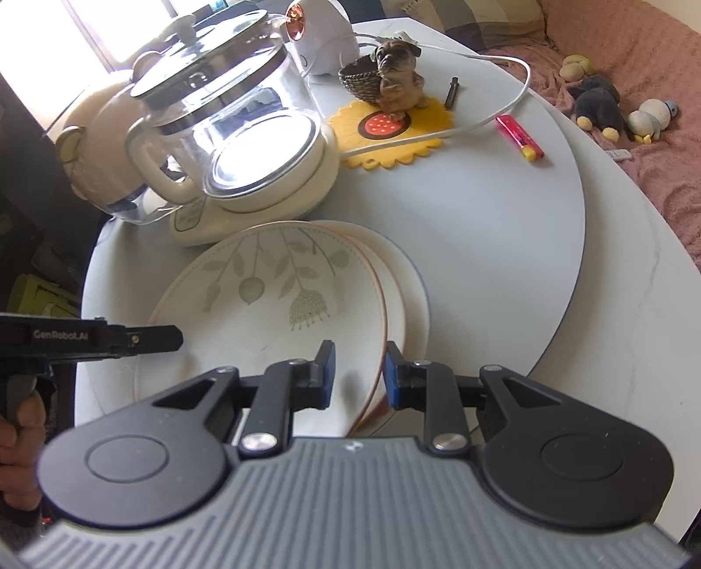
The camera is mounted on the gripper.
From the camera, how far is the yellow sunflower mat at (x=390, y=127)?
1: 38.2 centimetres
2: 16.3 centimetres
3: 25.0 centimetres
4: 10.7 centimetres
1
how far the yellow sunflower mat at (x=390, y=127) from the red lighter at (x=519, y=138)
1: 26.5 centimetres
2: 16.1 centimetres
2
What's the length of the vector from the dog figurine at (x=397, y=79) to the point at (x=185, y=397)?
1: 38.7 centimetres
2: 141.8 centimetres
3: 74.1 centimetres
1
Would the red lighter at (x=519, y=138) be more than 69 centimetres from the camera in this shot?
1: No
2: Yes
1
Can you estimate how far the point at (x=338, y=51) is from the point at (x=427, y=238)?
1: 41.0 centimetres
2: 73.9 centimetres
1
